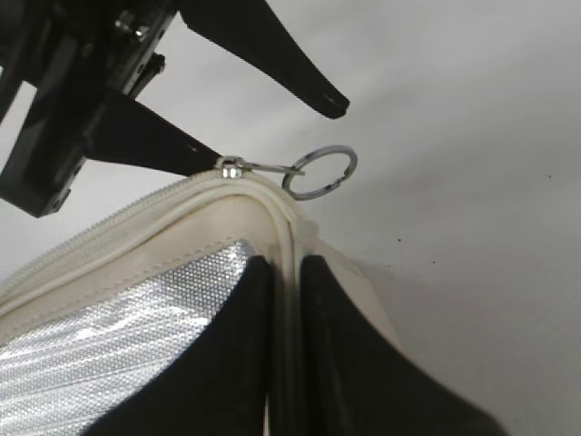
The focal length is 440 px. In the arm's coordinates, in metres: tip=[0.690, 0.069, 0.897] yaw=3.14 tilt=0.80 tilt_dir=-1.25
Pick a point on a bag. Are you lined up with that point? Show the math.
Bag: pixel (232, 312)
Spot straight below the gripper: (348, 316)
Offset right in the image ≈ 0.000 m
Offset up in the image ≈ -0.006 m
Image right, in the arm's axes = (cos(yaw), sin(yaw)) = (cos(3.14), sin(3.14)) = (-1.000, 0.002)
Image up, in the arm's axes = (-sin(yaw), cos(yaw)) = (-0.002, -1.000)
Move = offset right × image right + offset up × image up = 0.000 × (-1.000, 0.002) + (-0.006) × (-0.002, -1.000) = (0.000, 0.006) m
New position = tip + move = (0.690, 0.069) + (0.000, 0.006) = (0.690, 0.075) m
Distance to move = √(0.000² + 0.006²) = 0.006 m
Lined up (within 0.02 m)? 0.006 < 0.02, so yes
